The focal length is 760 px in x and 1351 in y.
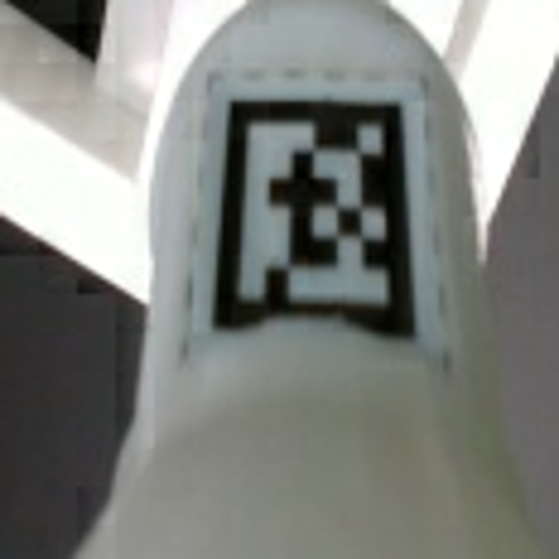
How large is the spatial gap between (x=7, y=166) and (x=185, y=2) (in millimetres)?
64

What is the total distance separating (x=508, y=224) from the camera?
0.816 feet

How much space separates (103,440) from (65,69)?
0.088m

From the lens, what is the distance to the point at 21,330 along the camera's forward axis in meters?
0.244

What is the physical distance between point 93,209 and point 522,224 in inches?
5.42

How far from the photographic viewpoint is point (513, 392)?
270mm

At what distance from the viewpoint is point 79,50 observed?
221 mm

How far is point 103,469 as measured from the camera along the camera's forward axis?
10.36 inches

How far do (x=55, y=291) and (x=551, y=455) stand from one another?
0.177 m

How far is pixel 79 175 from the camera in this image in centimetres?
19.0

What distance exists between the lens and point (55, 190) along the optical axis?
7.53 inches

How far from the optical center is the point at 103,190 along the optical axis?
0.624 ft

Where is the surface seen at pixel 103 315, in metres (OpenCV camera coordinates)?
(-0.057, 0.007, 0.244)

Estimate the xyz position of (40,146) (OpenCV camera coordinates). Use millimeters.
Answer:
(-60, -19, 187)

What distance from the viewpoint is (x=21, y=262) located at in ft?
0.778

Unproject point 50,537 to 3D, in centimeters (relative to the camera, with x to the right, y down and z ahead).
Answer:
(-8.2, 5.2, 27.1)
